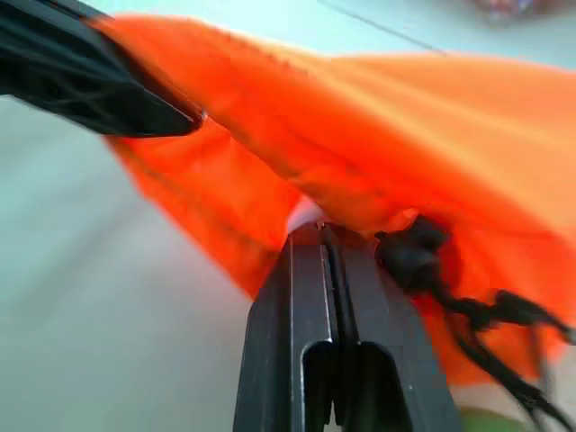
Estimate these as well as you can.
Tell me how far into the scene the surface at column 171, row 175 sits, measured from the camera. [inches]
5.0 inches

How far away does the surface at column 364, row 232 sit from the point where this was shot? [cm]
8.7 centimetres

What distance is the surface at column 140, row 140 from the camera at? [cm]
12.2 centimetres

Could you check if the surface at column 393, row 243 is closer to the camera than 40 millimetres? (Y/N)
N

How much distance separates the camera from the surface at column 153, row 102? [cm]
9.4 centimetres

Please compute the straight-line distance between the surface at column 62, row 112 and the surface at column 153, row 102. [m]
0.035 metres

